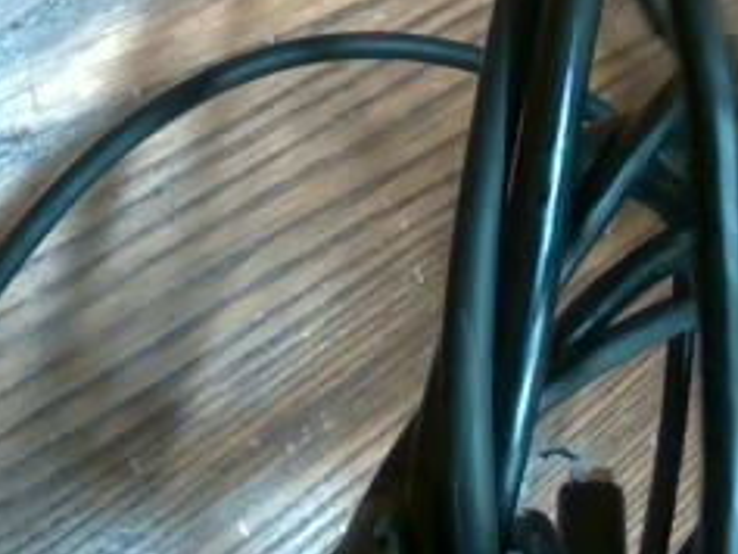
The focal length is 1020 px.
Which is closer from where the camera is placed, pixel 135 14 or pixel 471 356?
pixel 471 356

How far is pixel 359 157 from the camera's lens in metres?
0.179

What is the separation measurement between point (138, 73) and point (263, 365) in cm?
5.2

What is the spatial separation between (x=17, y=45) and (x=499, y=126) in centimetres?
9.1

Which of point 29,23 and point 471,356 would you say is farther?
point 29,23

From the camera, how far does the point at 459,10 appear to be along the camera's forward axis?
0.185m

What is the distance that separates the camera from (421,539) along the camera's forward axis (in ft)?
0.276

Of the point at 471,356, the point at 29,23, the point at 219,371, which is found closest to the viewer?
the point at 471,356

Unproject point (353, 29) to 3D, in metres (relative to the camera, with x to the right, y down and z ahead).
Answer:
(-0.002, -0.043, 0.175)

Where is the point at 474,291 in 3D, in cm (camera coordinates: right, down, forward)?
(0.9, 0.1, 8.3)

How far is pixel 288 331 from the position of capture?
177 millimetres

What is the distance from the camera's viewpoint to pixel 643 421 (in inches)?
8.81

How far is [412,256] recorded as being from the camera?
18.8cm

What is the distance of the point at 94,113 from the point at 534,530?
0.100 m

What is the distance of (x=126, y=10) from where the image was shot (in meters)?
0.156

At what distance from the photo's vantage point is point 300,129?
17.3 cm

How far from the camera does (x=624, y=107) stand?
20.8 centimetres

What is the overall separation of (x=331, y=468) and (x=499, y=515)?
10.5cm

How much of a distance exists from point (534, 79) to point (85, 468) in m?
0.108

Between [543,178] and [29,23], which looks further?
[29,23]

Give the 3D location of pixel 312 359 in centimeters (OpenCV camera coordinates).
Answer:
(-0.9, 1.4, 18.0)

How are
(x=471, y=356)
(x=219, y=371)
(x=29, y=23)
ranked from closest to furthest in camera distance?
1. (x=471, y=356)
2. (x=29, y=23)
3. (x=219, y=371)
